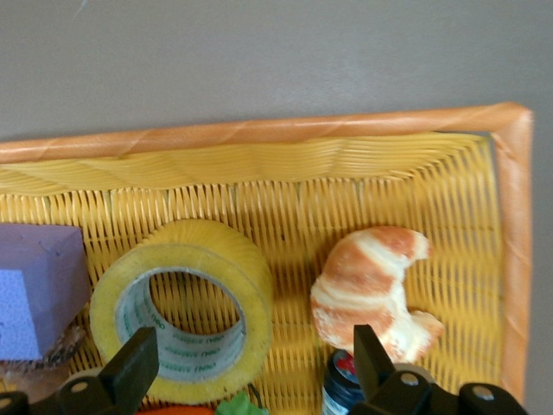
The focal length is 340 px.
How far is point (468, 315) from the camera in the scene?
8.36 inches

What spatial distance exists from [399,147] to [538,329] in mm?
207

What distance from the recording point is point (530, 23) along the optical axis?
0.208 metres

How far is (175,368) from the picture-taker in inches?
8.84

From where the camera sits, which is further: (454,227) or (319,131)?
(454,227)

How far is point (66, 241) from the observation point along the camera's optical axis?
21.7 centimetres

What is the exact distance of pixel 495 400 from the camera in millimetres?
91

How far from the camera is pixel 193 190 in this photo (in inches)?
9.11

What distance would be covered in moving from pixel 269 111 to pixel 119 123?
10.2cm

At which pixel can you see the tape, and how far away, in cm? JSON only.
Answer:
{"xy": [178, 308], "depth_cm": 25.6}

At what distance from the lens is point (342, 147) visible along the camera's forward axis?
175mm

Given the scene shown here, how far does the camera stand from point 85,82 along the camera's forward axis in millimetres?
219

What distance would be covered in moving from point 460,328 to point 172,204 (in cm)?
21.2

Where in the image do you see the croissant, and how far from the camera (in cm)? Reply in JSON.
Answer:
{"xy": [371, 290], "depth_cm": 20.0}

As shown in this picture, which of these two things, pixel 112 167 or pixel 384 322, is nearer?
pixel 112 167

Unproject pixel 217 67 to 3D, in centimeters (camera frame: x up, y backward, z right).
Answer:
(9.2, -21.6, -4.0)

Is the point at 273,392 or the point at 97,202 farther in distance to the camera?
the point at 273,392

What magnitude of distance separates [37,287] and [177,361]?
0.327 feet

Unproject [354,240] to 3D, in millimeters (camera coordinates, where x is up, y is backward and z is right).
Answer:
(-20, -208, 47)
